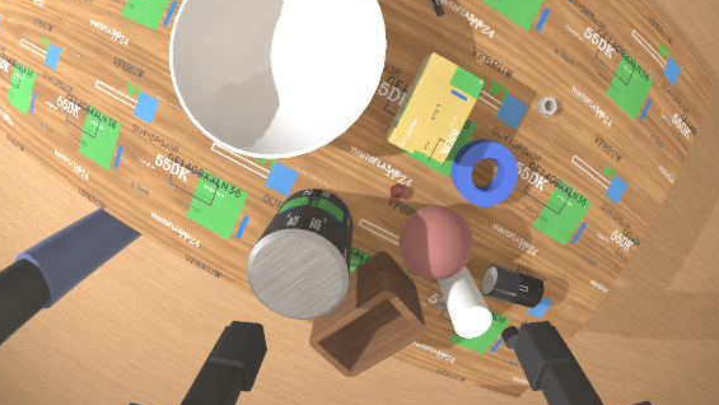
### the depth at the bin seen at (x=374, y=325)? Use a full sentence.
The image puts the bin seen at (x=374, y=325) at a depth of 360 mm.

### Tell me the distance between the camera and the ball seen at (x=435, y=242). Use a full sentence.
As far as I can tell, the ball seen at (x=435, y=242) is 291 mm from the camera.

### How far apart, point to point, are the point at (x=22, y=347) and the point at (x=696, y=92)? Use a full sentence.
The distance from the point at (x=22, y=347) to the point at (x=696, y=92) is 2635 mm.

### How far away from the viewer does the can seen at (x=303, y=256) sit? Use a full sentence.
As far as I can tell, the can seen at (x=303, y=256) is 245 mm from the camera.

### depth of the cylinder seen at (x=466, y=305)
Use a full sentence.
The estimated depth of the cylinder seen at (x=466, y=305) from the camera is 295 mm.

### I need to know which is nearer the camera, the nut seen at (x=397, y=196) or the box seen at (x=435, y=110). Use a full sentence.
Looking at the nut seen at (x=397, y=196) and the box seen at (x=435, y=110), what sits nearer the lens is the box.

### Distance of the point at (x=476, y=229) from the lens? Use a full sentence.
In camera coordinates, the point at (x=476, y=229) has a depth of 356 mm.

